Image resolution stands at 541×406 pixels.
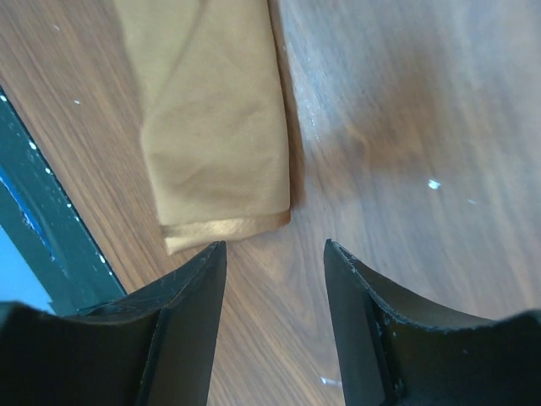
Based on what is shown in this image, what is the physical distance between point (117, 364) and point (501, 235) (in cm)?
19.1

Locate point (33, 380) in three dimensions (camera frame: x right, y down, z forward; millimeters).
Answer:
(-28, 20, 37)

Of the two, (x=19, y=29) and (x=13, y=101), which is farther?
(x=13, y=101)

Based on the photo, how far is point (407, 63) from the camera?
0.160 m

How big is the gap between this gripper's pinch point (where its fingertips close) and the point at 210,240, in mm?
75

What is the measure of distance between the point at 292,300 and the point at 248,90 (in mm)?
151

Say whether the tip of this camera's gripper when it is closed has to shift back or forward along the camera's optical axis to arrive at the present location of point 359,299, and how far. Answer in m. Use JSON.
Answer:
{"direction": "back", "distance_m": 0.064}

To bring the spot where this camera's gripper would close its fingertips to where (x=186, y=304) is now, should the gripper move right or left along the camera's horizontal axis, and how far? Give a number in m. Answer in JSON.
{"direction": "left", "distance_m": 0.022}

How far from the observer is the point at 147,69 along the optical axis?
0.700 ft

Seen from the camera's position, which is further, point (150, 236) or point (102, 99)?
point (150, 236)

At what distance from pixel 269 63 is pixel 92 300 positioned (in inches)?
11.80

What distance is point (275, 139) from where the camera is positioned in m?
0.194

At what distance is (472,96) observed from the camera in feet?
0.512

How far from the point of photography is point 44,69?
0.802ft

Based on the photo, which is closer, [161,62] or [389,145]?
[389,145]

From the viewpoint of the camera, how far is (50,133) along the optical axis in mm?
269

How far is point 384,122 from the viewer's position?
0.175m

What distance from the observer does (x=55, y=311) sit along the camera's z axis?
37.4 centimetres

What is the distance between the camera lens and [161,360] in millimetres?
67

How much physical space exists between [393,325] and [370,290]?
27mm

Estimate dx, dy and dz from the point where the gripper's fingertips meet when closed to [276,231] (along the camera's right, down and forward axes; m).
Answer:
(0.001, -0.002, 0.079)

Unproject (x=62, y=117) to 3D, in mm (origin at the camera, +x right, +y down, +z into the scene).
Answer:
(-168, -71, 257)

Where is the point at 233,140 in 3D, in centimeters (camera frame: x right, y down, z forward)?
(-2.6, -4.0, 19.8)

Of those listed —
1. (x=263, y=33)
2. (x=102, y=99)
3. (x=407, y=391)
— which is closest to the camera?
(x=407, y=391)

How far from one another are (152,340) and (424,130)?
6.29 inches

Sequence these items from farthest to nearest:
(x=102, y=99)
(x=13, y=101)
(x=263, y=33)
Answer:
(x=13, y=101), (x=102, y=99), (x=263, y=33)

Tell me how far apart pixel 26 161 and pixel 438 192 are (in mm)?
331
